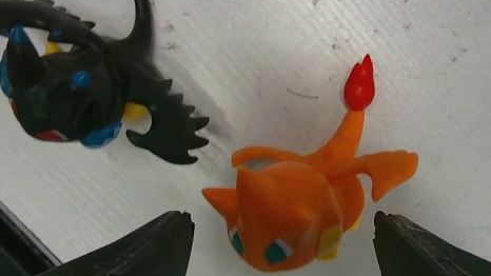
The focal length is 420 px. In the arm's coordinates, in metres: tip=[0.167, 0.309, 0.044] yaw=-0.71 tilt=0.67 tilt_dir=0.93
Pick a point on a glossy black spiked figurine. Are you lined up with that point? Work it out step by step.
Glossy black spiked figurine: at (77, 94)
Going straight down, the gripper lands at: (276, 205)
Offset right in the picture ≈ -0.062 m
Offset up in the picture ≈ 0.040 m
Picture right, in the arm's axes = (cos(yaw), sin(yaw)) = (cos(-0.71), sin(-0.71)) = (0.758, -0.652)
Picture up, in the arm's axes = (-sin(yaw), cos(yaw)) = (0.652, 0.758)
Move = offset right * picture right + offset up * picture up = -0.062 * (0.758, -0.652) + 0.040 * (0.652, 0.758) = (-0.021, 0.071) m
Goal = tip + move = (0.167, 0.309) + (-0.021, 0.071) = (0.146, 0.380) m
Length of the move = sqrt((-0.021)^2 + 0.071^2) = 0.074 m
Lined up (within 0.02 m)? 0.074 >= 0.02, so no
